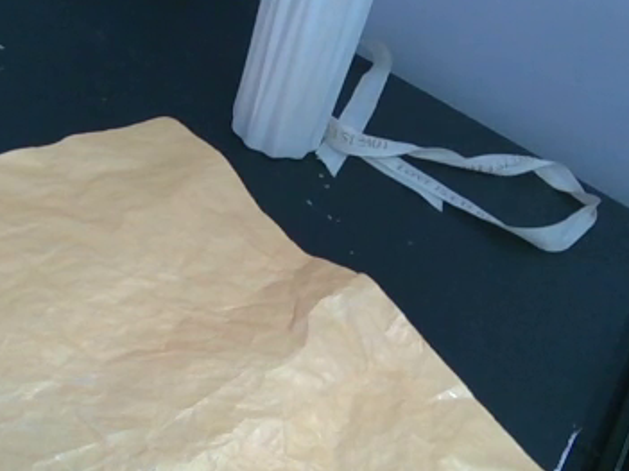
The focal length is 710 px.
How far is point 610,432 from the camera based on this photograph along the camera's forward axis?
1.609 ft

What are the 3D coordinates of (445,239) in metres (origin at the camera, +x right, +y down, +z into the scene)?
(0.105, 0.004, 0.589)

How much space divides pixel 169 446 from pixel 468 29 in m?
0.57

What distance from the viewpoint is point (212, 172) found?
549mm

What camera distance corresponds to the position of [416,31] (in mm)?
796

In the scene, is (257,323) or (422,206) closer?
(257,323)

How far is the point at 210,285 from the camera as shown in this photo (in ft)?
1.55

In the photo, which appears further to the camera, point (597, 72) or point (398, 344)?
point (597, 72)

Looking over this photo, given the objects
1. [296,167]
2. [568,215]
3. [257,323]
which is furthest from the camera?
[568,215]

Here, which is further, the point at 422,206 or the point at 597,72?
the point at 597,72

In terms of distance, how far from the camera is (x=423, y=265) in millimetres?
556

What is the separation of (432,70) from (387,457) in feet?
1.67

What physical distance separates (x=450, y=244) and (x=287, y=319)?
0.19 m

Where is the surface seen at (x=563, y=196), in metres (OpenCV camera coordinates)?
(0.231, -0.036, 0.692)

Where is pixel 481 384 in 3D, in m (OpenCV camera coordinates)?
(0.111, 0.101, 0.484)

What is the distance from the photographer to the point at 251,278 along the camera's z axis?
0.49 metres

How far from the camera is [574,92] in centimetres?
74.9

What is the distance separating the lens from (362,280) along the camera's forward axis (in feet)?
1.58

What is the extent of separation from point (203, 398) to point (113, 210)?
0.545ft

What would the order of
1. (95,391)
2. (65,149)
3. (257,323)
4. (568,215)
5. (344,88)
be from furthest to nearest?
1. (344,88)
2. (568,215)
3. (65,149)
4. (257,323)
5. (95,391)

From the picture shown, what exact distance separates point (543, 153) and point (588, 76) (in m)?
0.09

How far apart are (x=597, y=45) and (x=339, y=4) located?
32.6 centimetres

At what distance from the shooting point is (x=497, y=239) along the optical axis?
0.61 metres
